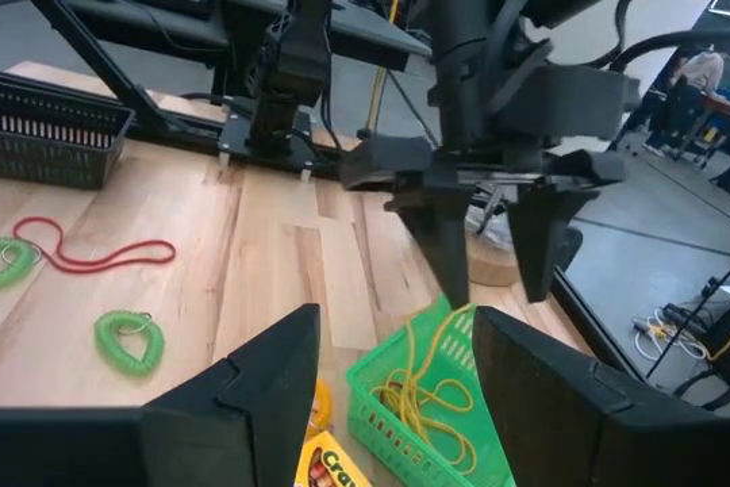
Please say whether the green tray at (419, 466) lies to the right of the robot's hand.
yes
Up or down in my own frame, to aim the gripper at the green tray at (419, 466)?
down
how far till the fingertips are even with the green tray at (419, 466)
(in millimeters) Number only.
101
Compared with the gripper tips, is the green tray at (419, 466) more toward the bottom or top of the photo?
bottom
